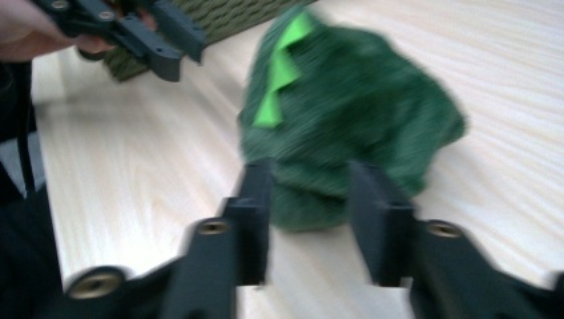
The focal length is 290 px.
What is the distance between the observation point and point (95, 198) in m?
0.23

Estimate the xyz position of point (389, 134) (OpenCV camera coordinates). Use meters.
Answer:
(0.059, -0.013, 0.159)

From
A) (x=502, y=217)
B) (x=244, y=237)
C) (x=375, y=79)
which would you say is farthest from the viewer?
(x=502, y=217)

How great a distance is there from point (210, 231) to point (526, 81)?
1.001 ft

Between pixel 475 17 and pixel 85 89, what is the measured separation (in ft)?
1.51

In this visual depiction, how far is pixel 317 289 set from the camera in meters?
0.16

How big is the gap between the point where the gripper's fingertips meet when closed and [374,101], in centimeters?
6.1

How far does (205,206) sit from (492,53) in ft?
1.00

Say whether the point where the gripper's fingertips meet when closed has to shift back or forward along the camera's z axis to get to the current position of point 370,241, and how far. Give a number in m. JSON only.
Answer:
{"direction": "back", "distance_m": 0.032}

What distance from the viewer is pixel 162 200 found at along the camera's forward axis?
0.21 meters

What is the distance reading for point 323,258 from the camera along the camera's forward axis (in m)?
0.17

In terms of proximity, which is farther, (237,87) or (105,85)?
(105,85)

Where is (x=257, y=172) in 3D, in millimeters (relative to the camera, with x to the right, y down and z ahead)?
(-8, 4, 92)

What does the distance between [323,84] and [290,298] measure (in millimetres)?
116

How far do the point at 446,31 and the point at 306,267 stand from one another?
0.30m

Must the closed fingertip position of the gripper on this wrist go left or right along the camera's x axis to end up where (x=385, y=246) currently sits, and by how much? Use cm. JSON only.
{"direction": "right", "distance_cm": 1.8}

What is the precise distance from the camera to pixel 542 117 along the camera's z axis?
0.22m

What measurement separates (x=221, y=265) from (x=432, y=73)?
28.5 cm

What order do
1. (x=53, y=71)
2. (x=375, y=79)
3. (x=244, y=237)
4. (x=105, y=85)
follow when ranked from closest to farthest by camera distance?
(x=244, y=237) < (x=375, y=79) < (x=105, y=85) < (x=53, y=71)

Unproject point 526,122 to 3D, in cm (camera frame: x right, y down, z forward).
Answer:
(18.8, -2.8, 22.0)

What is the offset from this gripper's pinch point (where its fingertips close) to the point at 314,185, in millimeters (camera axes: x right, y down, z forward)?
(8, 7, 35)

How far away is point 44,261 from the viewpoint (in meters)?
0.29

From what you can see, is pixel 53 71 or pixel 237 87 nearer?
pixel 237 87

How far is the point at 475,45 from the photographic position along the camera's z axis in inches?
11.58

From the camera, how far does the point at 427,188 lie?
194mm

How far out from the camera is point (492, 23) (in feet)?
1.04

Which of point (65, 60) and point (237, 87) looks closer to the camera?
point (237, 87)
